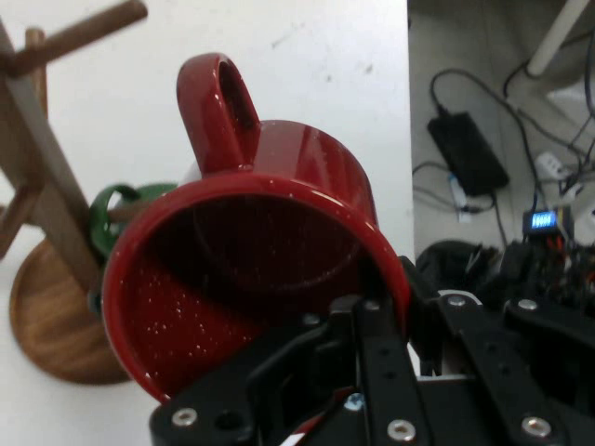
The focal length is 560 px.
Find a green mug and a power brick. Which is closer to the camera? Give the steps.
Green mug: at (99, 221), depth ≈ 32.0 cm
Power brick: at (469, 152), depth ≈ 115.8 cm
Comparison: 32.0 < 115.8
Answer: green mug
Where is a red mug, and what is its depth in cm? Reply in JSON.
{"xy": [259, 269], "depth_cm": 23.3}
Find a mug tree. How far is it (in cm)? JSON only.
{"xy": [42, 177], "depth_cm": 26.7}
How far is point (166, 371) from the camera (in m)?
0.19
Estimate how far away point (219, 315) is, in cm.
21.8
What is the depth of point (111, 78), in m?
0.55
